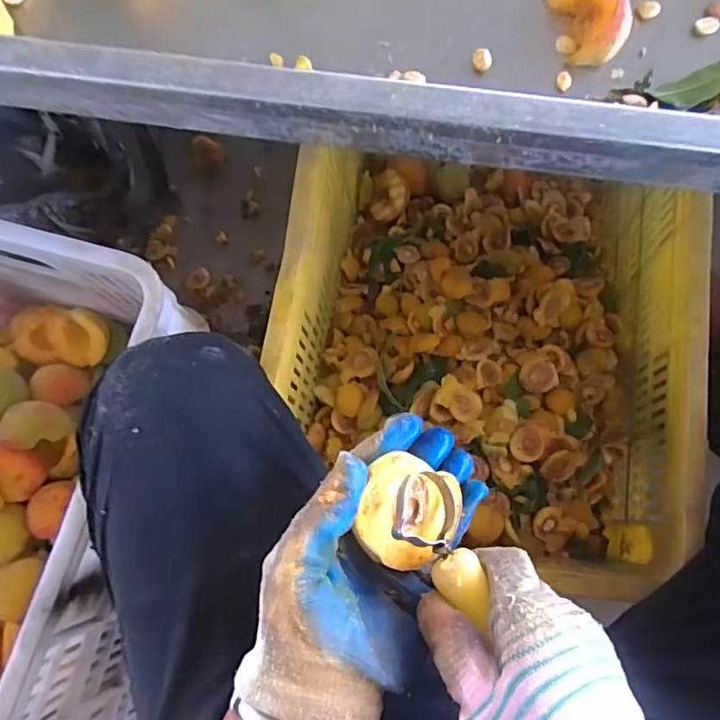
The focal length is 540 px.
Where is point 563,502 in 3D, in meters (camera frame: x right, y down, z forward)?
(0.190, 0.133, 0.476)

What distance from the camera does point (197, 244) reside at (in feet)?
2.617

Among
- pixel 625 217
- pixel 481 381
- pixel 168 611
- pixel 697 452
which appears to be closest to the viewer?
pixel 168 611

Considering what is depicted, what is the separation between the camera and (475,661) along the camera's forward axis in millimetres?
226

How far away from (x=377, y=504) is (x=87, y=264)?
0.346 meters

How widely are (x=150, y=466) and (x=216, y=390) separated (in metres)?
0.059

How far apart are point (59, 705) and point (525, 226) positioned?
67.3 centimetres

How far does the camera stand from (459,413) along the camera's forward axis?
0.495m

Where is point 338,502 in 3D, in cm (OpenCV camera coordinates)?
(-0.9, 6.8, 25.1)

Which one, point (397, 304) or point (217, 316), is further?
point (217, 316)

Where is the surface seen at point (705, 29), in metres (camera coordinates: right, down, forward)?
(0.221, -0.209, 0.343)

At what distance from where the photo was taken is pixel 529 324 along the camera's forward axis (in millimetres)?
572

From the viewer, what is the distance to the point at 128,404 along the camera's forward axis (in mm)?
338

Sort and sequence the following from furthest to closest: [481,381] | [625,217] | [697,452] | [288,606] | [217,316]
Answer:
1. [217,316]
2. [625,217]
3. [481,381]
4. [697,452]
5. [288,606]

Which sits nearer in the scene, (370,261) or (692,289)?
(692,289)

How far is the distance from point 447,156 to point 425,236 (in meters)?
0.297

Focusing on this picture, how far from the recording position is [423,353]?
56.1cm

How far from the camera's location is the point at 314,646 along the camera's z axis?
0.749ft

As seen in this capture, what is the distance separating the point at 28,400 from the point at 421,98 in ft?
1.739

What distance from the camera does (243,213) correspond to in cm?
80.2

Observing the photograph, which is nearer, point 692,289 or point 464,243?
point 692,289

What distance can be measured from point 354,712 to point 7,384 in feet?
1.745

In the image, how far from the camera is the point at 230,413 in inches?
13.67
